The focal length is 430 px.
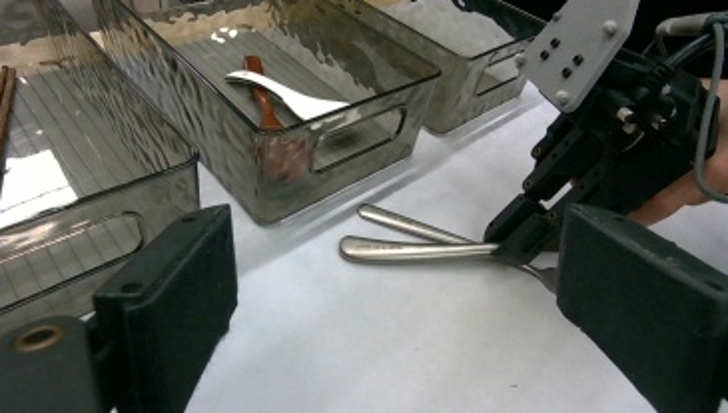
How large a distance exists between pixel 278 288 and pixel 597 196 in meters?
0.184

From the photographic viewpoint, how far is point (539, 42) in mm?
226

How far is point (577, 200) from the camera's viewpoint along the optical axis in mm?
240

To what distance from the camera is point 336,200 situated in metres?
0.309

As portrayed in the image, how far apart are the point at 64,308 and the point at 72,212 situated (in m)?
0.060

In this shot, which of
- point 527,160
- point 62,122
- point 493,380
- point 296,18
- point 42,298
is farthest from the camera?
point 296,18

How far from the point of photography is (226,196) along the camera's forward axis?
29.4 cm

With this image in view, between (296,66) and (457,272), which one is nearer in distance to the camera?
(457,272)

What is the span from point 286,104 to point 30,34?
0.210 m

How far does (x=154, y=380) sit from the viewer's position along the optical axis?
0.226 feet

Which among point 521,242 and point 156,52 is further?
point 156,52

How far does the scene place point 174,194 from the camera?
0.678ft

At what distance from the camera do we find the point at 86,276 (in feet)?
0.662

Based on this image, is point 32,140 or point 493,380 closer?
point 493,380

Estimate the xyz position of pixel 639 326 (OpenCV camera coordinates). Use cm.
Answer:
(4.7, 2.1, 7.4)

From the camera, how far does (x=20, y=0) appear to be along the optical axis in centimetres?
32.2

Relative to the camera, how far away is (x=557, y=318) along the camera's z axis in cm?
27.2

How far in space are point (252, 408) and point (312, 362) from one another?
0.036 metres

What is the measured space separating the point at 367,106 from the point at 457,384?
0.549ft

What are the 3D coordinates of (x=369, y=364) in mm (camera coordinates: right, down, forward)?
(3, 83, 231)

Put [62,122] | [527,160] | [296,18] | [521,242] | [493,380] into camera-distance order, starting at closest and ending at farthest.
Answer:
[493,380]
[521,242]
[62,122]
[527,160]
[296,18]

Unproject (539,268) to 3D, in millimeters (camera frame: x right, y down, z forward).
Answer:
(120, 42, 297)

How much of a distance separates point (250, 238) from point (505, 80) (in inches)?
11.32
